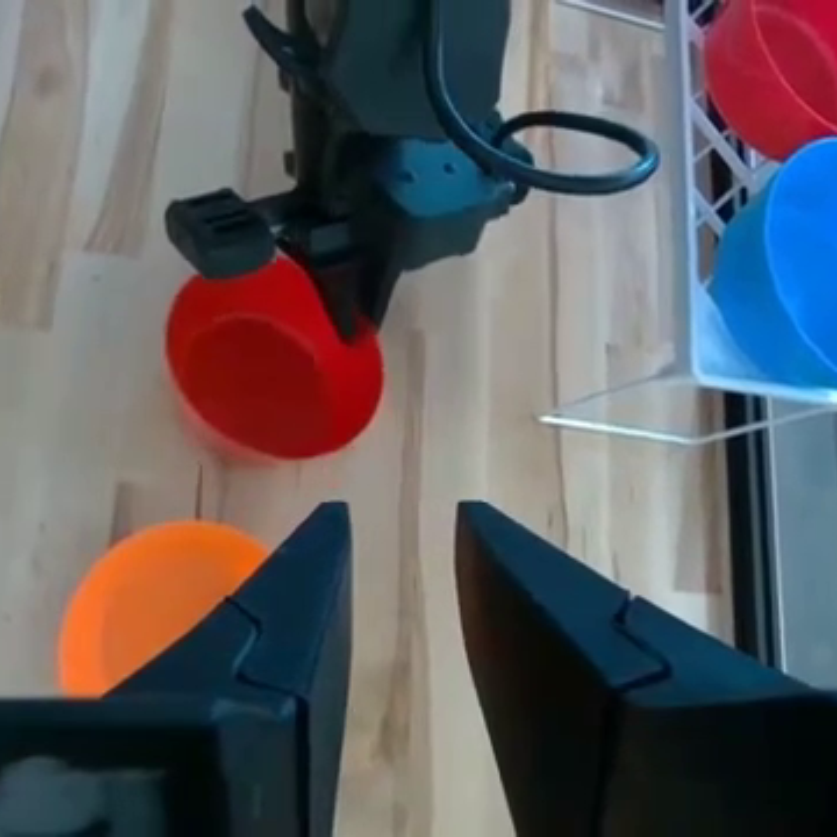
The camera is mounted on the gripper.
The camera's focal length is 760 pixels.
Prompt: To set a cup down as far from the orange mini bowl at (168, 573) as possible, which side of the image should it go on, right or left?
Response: right

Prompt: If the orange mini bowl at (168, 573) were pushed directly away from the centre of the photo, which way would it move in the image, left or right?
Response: left

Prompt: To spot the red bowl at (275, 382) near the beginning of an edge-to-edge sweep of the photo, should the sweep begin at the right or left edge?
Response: left

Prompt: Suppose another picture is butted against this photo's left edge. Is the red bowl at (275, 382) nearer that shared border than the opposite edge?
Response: yes

